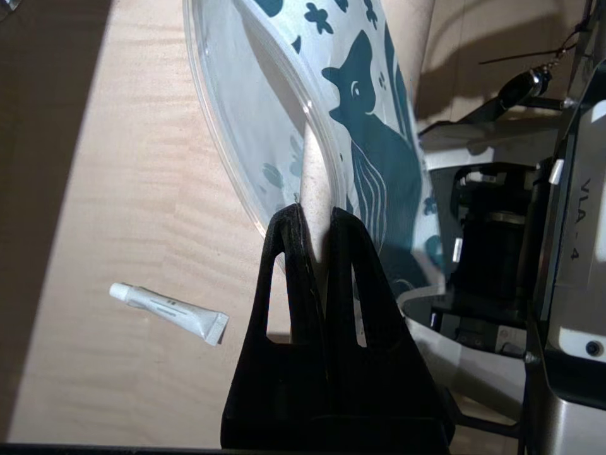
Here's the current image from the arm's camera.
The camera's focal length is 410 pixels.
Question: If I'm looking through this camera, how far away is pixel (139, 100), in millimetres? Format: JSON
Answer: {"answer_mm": 265}

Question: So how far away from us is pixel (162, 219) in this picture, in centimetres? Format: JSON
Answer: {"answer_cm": 25.2}

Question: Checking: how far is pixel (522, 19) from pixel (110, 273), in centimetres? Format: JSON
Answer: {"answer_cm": 111.0}

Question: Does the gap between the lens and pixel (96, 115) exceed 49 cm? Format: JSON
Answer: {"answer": false}

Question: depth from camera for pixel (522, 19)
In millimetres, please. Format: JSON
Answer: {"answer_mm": 997}

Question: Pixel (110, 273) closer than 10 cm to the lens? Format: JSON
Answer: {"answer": false}

